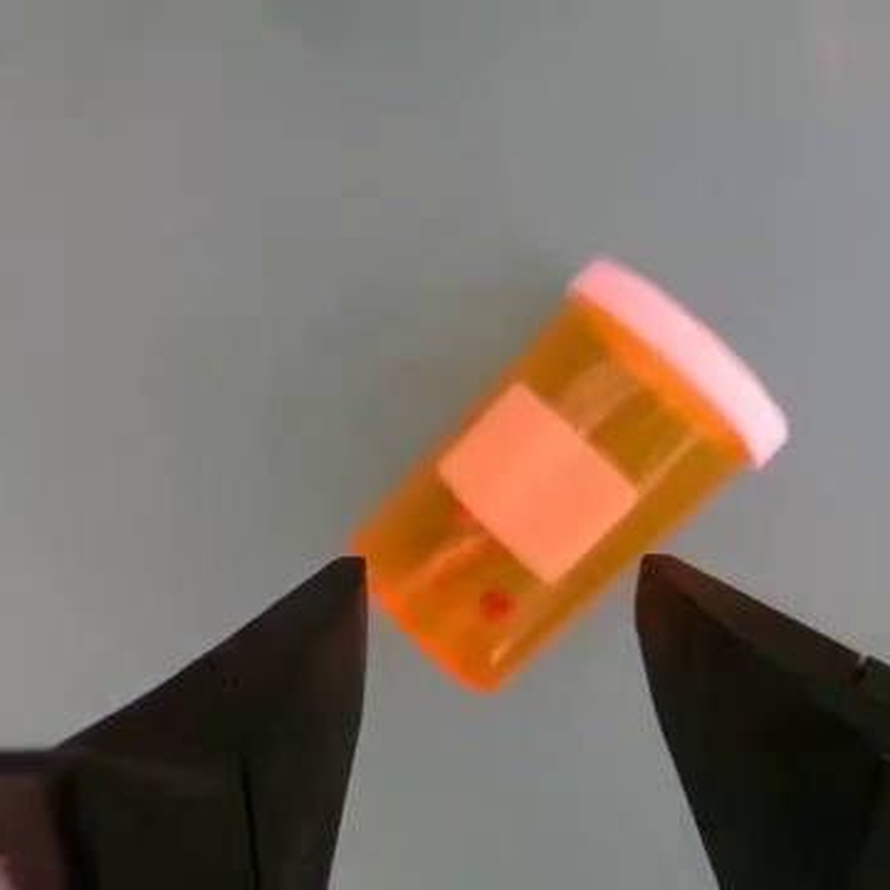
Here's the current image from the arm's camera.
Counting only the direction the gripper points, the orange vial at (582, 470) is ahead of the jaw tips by 2cm.
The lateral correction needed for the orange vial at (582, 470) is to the right.
